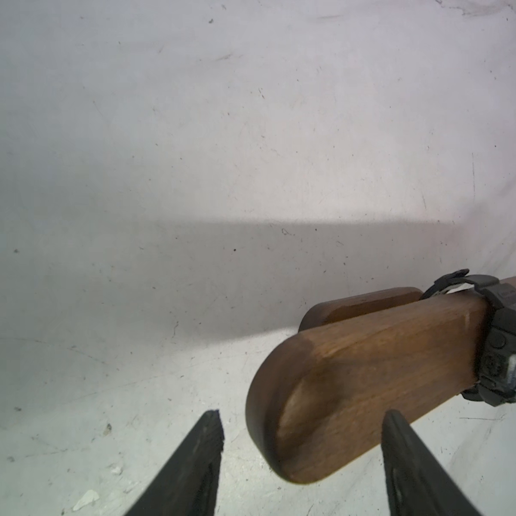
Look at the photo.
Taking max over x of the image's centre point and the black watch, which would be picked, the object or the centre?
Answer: The object.
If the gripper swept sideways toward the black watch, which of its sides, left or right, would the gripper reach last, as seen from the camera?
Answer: Right.
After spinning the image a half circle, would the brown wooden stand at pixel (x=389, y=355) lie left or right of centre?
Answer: Left.
